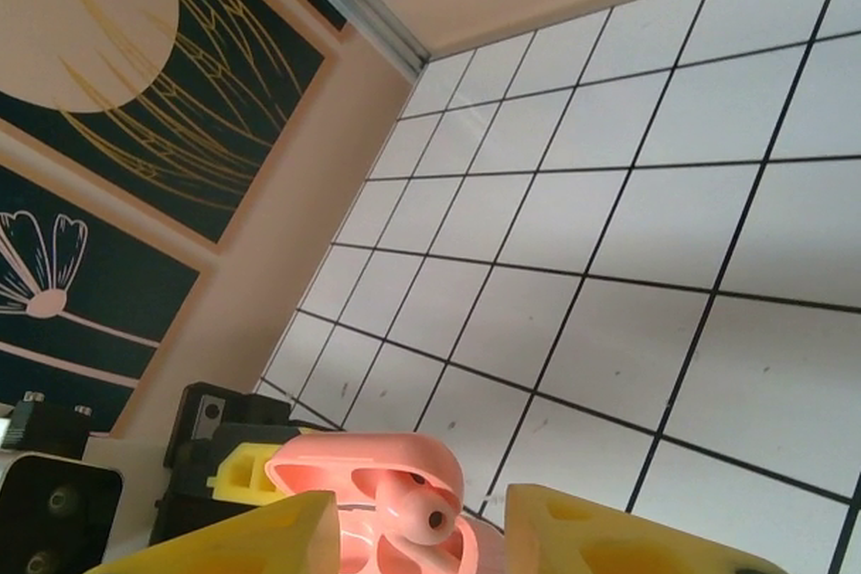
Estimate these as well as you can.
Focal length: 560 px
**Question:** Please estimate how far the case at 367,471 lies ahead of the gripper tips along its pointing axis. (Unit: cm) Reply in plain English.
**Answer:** Along where the gripper points, the separation between its tips and the case at 367,471 is 2.8 centimetres.

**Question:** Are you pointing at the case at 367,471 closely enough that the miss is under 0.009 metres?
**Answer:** no

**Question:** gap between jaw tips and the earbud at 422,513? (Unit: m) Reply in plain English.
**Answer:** The earbud at 422,513 lies roughly 0.018 metres from the fingertips.

